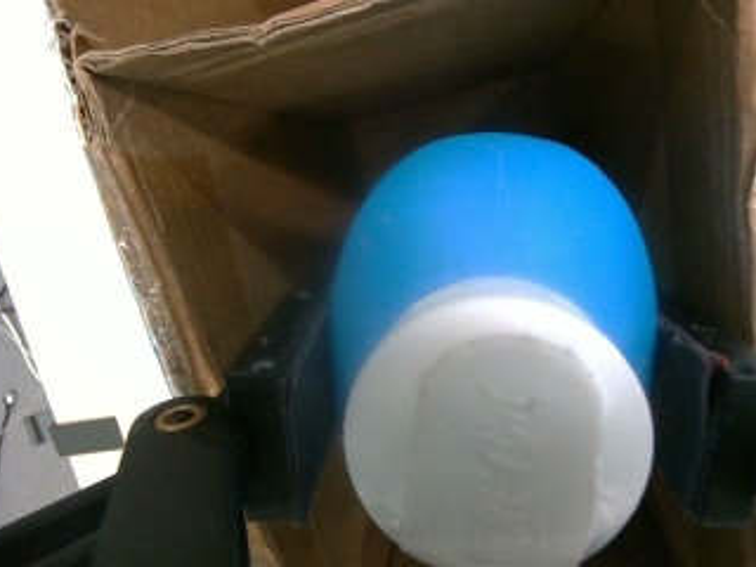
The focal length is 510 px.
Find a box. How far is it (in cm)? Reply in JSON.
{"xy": [665, 76], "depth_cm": 9.3}
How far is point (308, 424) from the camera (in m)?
0.076
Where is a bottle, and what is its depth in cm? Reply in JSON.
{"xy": [494, 502], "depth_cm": 6.1}
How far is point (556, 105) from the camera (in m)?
0.217
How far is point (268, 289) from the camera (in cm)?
12.7
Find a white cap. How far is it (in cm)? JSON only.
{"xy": [499, 433], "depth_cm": 5.9}
